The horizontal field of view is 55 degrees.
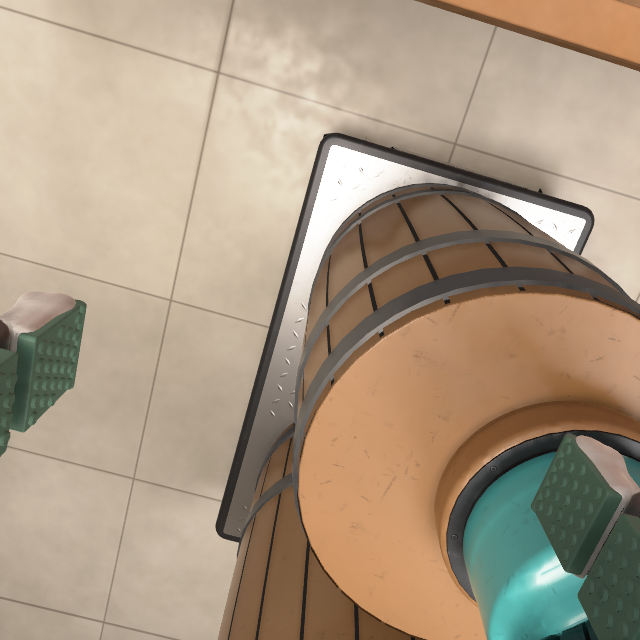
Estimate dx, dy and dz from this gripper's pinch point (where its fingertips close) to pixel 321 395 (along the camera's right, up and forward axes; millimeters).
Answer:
(1, -41, 356)

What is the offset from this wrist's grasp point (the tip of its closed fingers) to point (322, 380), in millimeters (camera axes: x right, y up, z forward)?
(2, -29, 360)

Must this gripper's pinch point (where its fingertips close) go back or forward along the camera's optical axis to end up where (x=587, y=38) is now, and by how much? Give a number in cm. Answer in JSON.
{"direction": "forward", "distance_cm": 23.9}

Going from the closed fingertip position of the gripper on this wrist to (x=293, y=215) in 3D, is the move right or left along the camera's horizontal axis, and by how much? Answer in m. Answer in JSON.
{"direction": "left", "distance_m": 0.051}

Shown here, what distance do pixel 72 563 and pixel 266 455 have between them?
0.70 meters

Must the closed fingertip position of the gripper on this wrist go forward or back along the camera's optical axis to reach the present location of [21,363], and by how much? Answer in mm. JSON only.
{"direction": "back", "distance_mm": 28}

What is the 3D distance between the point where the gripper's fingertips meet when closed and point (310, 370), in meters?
0.44

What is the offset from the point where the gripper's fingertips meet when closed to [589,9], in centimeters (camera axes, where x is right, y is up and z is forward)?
(16.8, 21.4, 23.3)

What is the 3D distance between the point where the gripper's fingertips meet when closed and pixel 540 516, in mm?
60

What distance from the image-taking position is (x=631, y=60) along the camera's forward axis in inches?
15.39

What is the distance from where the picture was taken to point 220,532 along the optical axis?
4.125ft

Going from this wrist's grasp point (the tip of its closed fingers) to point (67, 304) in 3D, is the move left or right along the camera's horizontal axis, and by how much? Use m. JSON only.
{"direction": "left", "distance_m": 0.055}

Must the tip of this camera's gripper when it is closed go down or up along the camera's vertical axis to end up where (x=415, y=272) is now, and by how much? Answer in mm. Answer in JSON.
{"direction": "up", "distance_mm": 64}

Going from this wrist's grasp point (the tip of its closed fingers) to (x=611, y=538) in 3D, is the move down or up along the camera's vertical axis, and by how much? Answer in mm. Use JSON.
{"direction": "down", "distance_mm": 21}

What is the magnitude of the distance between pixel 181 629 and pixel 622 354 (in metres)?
1.45

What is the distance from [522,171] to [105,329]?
0.89 metres

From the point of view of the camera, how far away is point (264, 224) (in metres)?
1.20

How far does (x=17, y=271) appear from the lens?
124.6 cm

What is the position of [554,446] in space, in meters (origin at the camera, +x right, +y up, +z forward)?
(0.174, -0.094, 0.456)

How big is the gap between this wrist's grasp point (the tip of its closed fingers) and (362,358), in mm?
335
